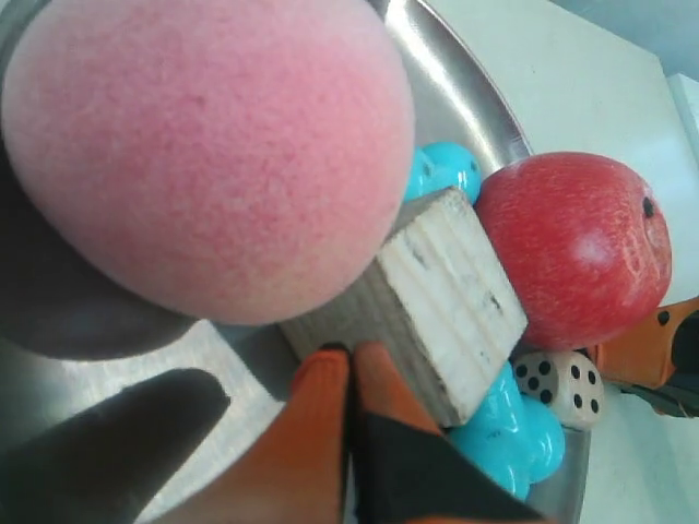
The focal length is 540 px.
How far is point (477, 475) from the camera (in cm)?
7.0
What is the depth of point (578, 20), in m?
0.505
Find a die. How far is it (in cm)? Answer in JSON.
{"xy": [564, 381], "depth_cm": 21.6}
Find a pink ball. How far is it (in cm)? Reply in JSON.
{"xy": [214, 146], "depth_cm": 8.3}
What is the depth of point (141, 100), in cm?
8.1
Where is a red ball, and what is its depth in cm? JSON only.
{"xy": [573, 223], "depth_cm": 19.0}
